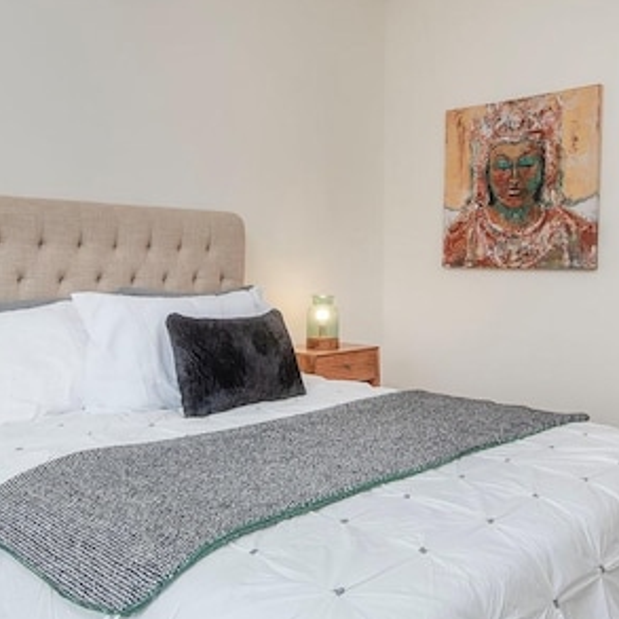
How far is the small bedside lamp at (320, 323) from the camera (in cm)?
372.5
